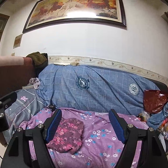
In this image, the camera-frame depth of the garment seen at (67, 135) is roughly 35.1 centimeters.
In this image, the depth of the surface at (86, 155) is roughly 28.4 centimeters.
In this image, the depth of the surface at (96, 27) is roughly 92.2 centimeters.
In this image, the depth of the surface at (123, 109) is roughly 69.2 centimeters.
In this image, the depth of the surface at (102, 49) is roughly 97.6 centimeters.
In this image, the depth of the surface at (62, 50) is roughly 102.9 centimeters.
